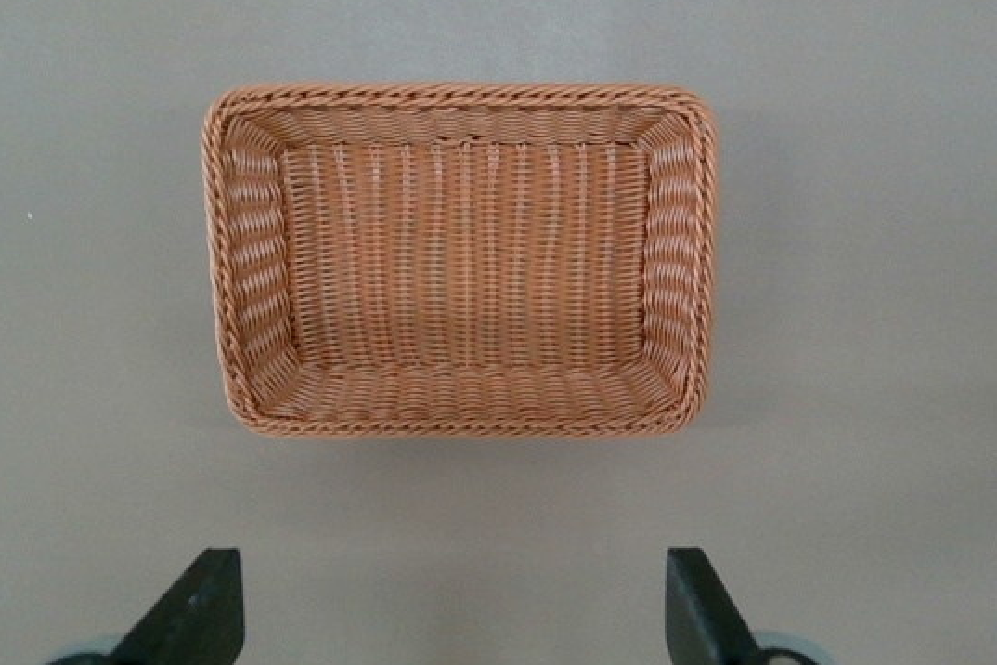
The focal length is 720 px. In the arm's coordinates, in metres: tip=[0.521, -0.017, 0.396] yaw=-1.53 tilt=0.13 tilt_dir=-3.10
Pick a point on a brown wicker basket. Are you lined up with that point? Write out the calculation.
Brown wicker basket: pixel (448, 257)
Where the gripper would land: (487, 262)
Error right in the image ~ -0.029 m
Error up in the image ~ 0.005 m
Image right, in the arm's axes = (cos(yaw), sin(yaw)) = (cos(-1.53), sin(-1.53)) = (0.041, -0.999)
Image up, in the arm's axes = (-sin(yaw), cos(yaw)) = (0.999, 0.041)
Move = error right * image right + error up * image up = -0.029 * (0.041, -0.999) + 0.005 * (0.999, 0.041) = (0.004, 0.029) m
New position = tip + move = (0.521, -0.017) + (0.004, 0.029) = (0.525, 0.012) m
Length of the move = sqrt(0.004**2 + 0.029**2) = 0.029 m
Lined up (within 0.02 m)? 0.029 >= 0.02, so no
